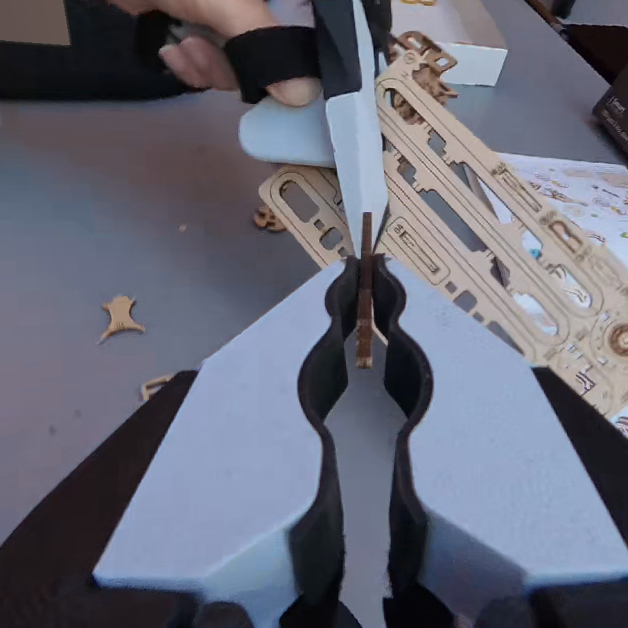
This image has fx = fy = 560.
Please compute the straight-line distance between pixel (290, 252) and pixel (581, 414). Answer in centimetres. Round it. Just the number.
25

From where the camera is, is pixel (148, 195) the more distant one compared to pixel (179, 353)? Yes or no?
Yes

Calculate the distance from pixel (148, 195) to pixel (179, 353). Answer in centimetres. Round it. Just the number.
12

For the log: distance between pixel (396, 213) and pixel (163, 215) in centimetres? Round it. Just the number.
16

